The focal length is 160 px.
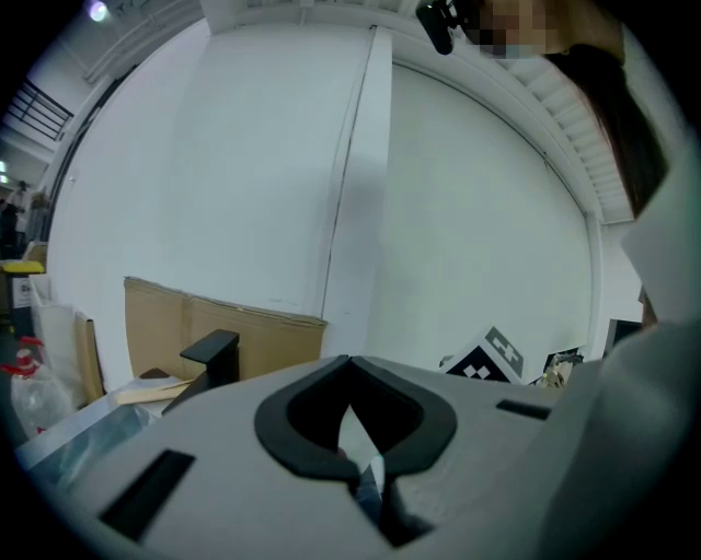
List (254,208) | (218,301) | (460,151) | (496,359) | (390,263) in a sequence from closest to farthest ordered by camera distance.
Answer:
(496,359) → (218,301) → (254,208) → (390,263) → (460,151)

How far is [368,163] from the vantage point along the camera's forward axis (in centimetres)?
34.7

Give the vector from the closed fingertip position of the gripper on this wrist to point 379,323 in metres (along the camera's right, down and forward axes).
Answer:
(0.093, 0.106, 0.447)

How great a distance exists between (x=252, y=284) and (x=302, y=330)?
0.153m

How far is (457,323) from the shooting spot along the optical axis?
61.1 cm

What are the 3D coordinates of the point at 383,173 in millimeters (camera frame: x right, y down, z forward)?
(80, -247, 350)

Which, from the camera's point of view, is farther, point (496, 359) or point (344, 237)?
point (344, 237)

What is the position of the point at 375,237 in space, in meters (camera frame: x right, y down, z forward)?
(0.053, -0.084, 0.342)

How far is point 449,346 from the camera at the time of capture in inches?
23.73

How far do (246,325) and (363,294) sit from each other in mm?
246

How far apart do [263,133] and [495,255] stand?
3.432 feet

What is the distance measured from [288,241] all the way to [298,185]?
0.139 meters

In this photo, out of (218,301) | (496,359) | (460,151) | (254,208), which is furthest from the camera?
(460,151)

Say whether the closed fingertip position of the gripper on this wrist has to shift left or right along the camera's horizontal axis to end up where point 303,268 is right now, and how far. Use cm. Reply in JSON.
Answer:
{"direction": "left", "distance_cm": 10.9}

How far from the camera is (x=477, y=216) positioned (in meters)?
0.641

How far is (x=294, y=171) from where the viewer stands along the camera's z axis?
1.153 ft

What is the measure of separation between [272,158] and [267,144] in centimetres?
5.2

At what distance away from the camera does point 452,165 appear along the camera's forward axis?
629mm

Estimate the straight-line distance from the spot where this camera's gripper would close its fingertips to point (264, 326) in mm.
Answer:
265

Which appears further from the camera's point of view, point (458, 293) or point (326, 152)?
point (458, 293)

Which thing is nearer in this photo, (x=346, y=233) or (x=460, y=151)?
(x=346, y=233)

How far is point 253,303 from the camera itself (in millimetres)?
332

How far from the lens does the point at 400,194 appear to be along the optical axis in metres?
0.583

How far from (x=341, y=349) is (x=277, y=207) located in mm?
346

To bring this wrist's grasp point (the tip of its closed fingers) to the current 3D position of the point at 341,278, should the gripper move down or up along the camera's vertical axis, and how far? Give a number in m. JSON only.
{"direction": "up", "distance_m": 0.051}

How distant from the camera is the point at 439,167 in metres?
0.617

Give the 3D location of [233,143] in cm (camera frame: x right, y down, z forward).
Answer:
(-32.2, -37.1, 32.5)
